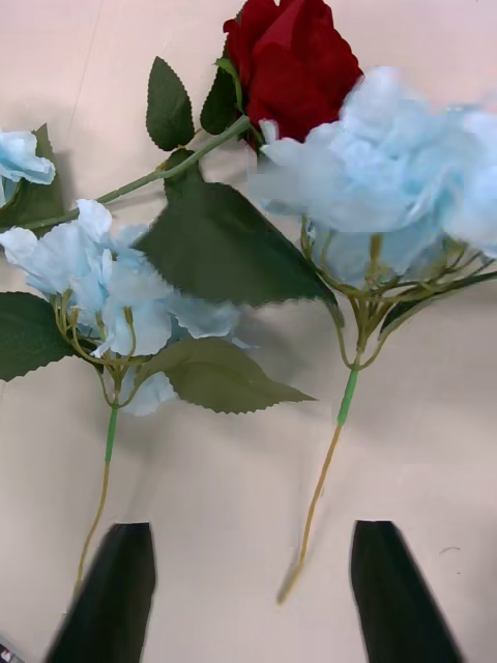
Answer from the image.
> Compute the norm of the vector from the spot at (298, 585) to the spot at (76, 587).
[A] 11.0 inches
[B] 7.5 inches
B
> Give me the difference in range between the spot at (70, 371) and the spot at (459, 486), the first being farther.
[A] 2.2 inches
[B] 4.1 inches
B
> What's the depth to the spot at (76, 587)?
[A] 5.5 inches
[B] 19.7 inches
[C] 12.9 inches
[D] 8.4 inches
C
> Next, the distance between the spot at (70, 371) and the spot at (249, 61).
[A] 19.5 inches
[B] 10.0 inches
B
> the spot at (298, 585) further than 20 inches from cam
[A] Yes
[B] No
B
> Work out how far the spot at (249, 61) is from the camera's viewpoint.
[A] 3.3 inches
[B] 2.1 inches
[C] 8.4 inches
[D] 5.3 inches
C
